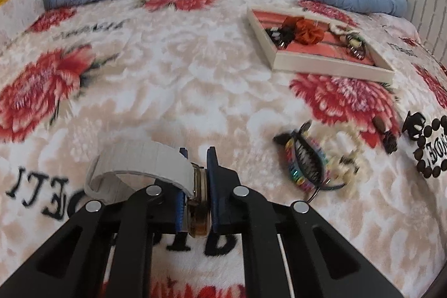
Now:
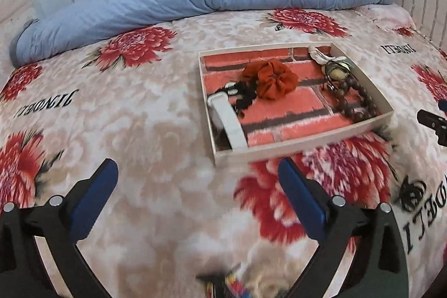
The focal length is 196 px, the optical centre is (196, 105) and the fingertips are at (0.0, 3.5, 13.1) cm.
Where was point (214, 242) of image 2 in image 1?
[280, 115]
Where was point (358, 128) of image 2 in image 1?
[370, 70]
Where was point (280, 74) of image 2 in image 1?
[311, 29]
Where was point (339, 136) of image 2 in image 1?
[357, 72]
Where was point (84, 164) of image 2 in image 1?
[147, 60]
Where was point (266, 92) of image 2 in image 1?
[301, 37]
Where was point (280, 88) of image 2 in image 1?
[312, 36]
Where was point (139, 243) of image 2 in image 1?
[214, 110]
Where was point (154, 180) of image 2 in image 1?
[223, 70]
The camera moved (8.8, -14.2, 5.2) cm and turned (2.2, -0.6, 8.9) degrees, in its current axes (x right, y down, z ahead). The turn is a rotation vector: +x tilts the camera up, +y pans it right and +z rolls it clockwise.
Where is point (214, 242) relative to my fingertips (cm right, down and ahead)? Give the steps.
Same point in image 1: (280, 115)
Lens distortion: too large to triangulate
Depth by eye ≈ 17.3 cm
Right of the camera ≈ 1.9 cm
Down from the camera ≈ 14.7 cm
From the fingertips = (right, down, depth) − fingertips = (1.9, 14.7, 17.3) − (0.0, 3.5, 13.1) = (1.9, 11.2, 4.2) cm
Between the fingers? no
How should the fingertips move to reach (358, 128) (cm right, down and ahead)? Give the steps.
Same point in image 1: (370, 70)
Lens distortion: too large to triangulate
Depth by eye ≈ 21.4 cm
Right of the camera ≈ 23.9 cm
Down from the camera ≈ 3.3 cm
From the fingertips = (right, down, depth) − fingertips = (23.9, 3.3, 21.4) − (0.0, 3.5, 13.1) = (23.9, -0.2, 8.3) cm
Between the fingers? no
